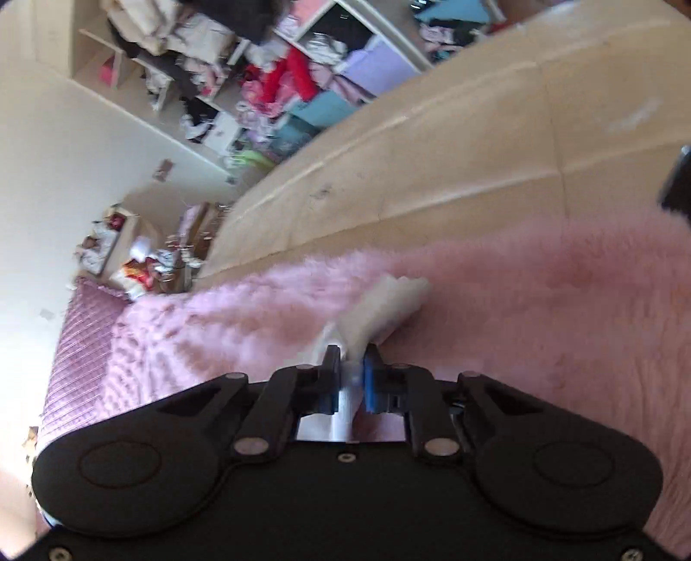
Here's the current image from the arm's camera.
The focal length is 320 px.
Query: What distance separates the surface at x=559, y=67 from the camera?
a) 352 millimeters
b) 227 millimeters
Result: b
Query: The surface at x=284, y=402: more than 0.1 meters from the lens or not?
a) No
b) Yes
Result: a
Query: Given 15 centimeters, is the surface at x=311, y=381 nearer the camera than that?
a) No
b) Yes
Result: b
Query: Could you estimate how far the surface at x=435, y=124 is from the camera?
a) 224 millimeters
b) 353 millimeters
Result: b
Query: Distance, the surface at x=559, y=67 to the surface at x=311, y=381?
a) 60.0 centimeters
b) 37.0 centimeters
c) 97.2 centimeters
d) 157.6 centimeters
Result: b
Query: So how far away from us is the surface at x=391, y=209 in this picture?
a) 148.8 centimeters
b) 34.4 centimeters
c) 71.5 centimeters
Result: b
